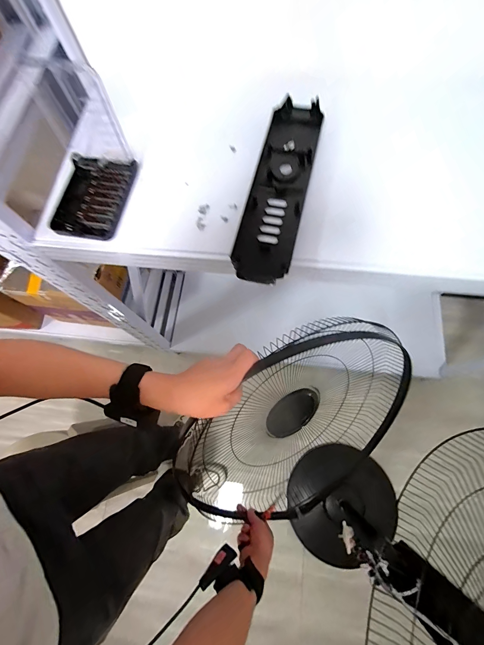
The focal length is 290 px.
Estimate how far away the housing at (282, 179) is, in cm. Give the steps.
Endpoints: (313, 101), (260, 283)
Physical size ≈ 31.5 cm
Size in pixels = sqrt((313 - 260)^2 + (283 - 101)^2) = 190 px
Depth = focal length * physical size / size in pixels = 290 * 31.5 / 190 = 48.1 cm
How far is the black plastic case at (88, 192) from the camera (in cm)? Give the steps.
Endpoints: (105, 157), (79, 238)
Physical size ≈ 14.1 cm
Size in pixels = sqrt((105 - 79)^2 + (238 - 157)^2) = 85 px
Depth = focal length * physical size / size in pixels = 290 * 14.1 / 85 = 48.1 cm
